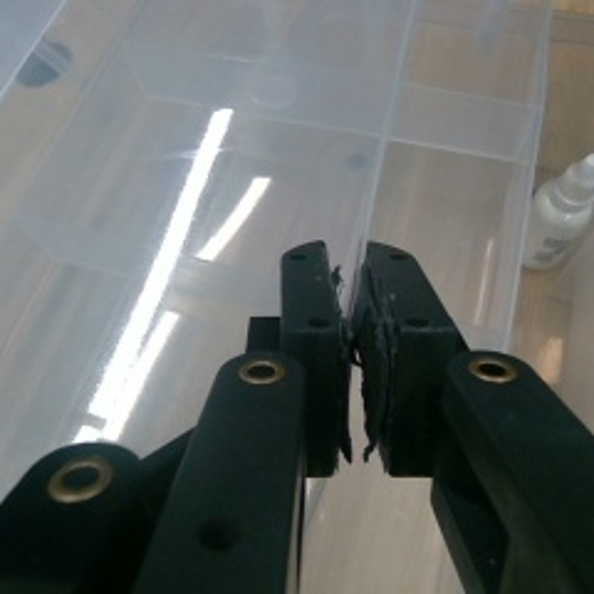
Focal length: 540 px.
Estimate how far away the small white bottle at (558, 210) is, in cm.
25.6
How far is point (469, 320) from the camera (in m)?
0.307
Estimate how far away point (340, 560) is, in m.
0.263
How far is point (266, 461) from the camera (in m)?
0.059
